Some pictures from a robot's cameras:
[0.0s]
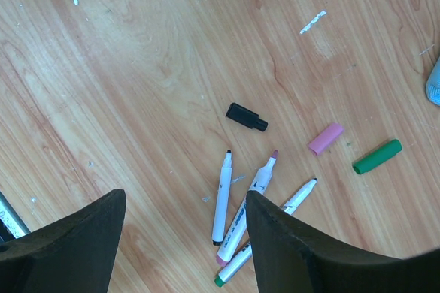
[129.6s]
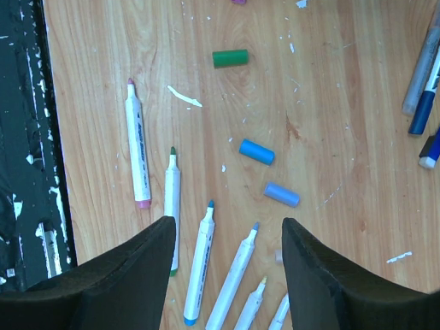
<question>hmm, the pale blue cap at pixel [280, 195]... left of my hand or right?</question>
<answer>Right</answer>
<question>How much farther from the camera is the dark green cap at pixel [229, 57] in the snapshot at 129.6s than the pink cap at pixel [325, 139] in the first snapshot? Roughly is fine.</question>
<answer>41 mm</answer>
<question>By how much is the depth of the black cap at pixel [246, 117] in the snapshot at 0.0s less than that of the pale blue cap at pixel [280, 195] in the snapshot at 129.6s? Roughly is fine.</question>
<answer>58 mm</answer>
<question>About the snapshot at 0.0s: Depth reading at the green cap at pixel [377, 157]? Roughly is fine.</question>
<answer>252 mm</answer>
